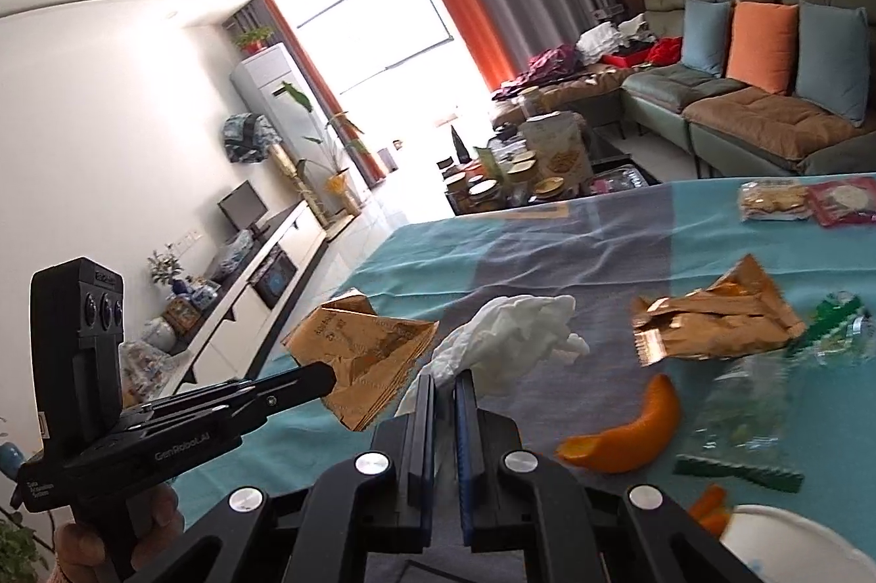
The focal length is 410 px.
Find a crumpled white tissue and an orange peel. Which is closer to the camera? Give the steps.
Crumpled white tissue: pixel (504, 339), depth ≈ 12.5 cm
Orange peel: pixel (629, 434), depth ≈ 15.3 cm
Comparison: 12.5 < 15.3
Answer: crumpled white tissue
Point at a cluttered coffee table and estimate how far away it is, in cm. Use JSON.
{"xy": [537, 174], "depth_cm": 101.0}
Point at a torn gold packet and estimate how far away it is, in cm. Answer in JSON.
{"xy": [721, 319], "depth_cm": 16.9}
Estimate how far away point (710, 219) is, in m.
0.258
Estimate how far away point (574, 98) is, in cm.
199.9
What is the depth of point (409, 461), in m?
0.084
